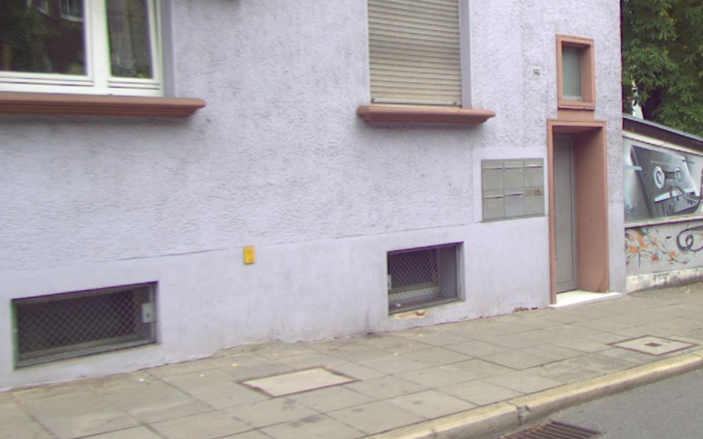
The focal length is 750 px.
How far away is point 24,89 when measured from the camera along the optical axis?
5.42 metres

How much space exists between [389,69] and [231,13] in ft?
6.43

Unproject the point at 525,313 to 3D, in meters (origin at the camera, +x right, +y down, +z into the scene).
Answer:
(2.02, 1.03, 8.54)

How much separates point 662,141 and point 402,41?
566 cm

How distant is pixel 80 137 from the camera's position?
5904 millimetres

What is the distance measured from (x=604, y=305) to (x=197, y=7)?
585cm

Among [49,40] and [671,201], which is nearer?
[49,40]

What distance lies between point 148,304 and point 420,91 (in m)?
3.66

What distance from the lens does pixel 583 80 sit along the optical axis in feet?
32.3

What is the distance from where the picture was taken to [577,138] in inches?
403

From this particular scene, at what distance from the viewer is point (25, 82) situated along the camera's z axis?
5.79 m

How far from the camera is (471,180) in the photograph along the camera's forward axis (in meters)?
8.51

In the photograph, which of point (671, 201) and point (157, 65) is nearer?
point (157, 65)

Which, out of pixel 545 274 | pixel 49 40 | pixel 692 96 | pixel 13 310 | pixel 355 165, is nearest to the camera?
pixel 13 310

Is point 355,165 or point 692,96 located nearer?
point 355,165

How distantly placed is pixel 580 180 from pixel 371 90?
4097 mm

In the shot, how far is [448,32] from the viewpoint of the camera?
8.38 metres

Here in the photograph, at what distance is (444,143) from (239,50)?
8.60 feet

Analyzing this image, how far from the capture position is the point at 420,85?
8.16 metres

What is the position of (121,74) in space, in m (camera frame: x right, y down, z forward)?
(-1.89, -1.16, 6.24)

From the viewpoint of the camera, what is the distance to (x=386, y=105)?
294 inches

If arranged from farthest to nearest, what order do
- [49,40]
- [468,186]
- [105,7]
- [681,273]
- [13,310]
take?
[681,273] → [49,40] → [468,186] → [105,7] → [13,310]

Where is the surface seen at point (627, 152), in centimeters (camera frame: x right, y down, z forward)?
(413, -97, 1094)
